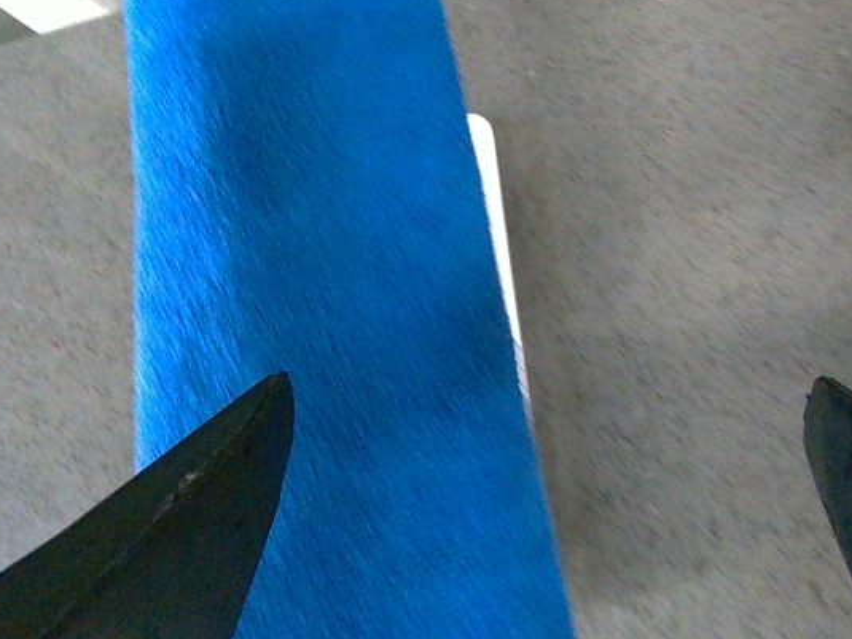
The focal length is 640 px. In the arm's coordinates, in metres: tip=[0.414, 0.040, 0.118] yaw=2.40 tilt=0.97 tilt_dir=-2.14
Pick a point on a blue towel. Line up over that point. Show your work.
Blue towel: at (316, 243)
Going straight down, the gripper lands at: (608, 503)
Gap right in the image ~ -0.064 m
Gap up in the image ~ 0.052 m
Image right, in the arm's axes = (cos(yaw), sin(yaw)) = (cos(2.40), sin(2.40)) = (-0.737, 0.675)
Image up, in the arm's axes = (-sin(yaw), cos(yaw)) = (-0.675, -0.737)
Move = gap right * image right + gap up * image up = -0.064 * (-0.737, 0.675) + 0.052 * (-0.675, -0.737) = (0.012, -0.082) m
Goal = tip + move = (0.414, 0.040) + (0.012, -0.082) = (0.426, -0.042) m
Distance to move = sqrt(0.012**2 + (-0.082)**2) = 0.083 m
Lined up before moving (within 0.02 m)? 0.083 >= 0.02, so no
